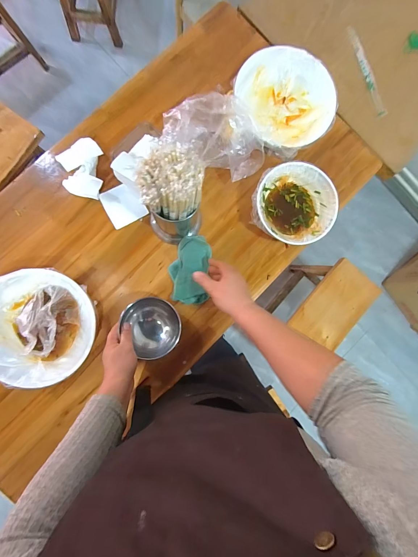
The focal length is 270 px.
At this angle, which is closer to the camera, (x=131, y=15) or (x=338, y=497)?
(x=338, y=497)

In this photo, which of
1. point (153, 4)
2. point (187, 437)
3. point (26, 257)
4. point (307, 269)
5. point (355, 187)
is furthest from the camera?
point (153, 4)

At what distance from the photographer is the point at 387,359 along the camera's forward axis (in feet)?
4.987

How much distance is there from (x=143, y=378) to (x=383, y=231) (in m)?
1.433

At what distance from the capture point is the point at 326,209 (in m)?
0.639

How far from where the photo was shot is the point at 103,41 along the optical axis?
1.424 m

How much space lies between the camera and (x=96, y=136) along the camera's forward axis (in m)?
0.643

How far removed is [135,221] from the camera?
2.131 ft

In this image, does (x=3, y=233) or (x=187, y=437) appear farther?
(x=3, y=233)

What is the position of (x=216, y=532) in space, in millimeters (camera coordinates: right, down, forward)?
(4, 161, 173)

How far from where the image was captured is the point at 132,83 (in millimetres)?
640

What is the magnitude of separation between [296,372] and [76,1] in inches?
76.05

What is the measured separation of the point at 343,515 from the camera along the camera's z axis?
0.551ft

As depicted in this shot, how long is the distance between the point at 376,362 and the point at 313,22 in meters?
1.539

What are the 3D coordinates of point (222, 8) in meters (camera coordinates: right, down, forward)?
(0.035, -0.699, 0.702)

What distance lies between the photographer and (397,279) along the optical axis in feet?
4.673

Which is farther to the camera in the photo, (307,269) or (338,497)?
(307,269)

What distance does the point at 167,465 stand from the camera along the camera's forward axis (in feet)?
0.824

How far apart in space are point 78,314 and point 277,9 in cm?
92.4

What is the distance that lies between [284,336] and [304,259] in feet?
3.583

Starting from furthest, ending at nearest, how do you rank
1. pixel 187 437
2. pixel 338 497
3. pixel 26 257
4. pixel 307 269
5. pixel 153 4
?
pixel 153 4 → pixel 307 269 → pixel 26 257 → pixel 187 437 → pixel 338 497

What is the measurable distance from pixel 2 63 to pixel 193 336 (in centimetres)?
156.5

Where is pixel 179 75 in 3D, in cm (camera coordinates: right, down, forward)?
(-7.3, -51.0, 68.2)
